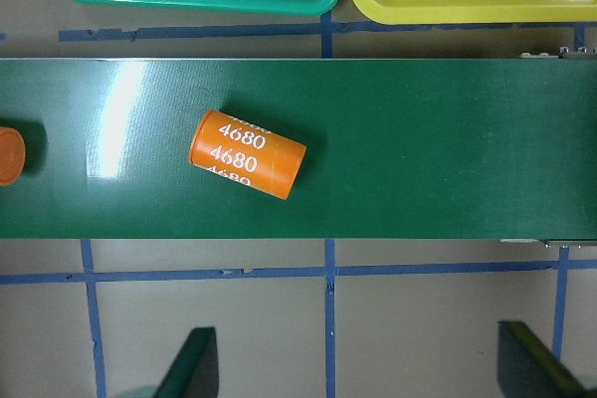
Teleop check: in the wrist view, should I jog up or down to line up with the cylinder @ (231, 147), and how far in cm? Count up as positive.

5.2

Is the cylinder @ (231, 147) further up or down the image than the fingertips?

up

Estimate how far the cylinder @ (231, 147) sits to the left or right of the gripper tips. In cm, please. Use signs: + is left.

8.0

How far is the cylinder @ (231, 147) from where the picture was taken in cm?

34.8

